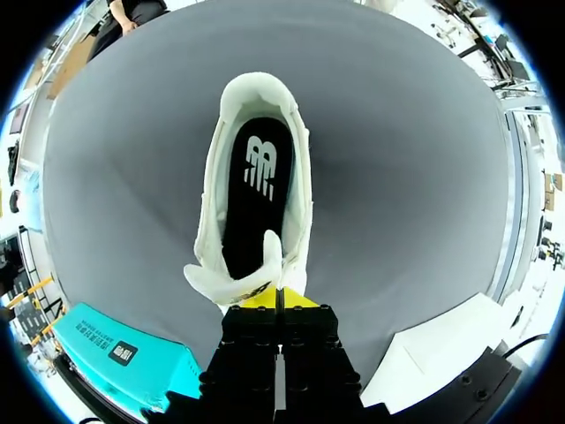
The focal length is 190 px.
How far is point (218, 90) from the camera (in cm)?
19.1
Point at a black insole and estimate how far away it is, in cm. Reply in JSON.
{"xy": [261, 155], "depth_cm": 16.8}
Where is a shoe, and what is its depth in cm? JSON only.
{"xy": [256, 212], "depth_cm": 17.9}
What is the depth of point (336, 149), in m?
0.21
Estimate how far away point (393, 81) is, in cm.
18.9
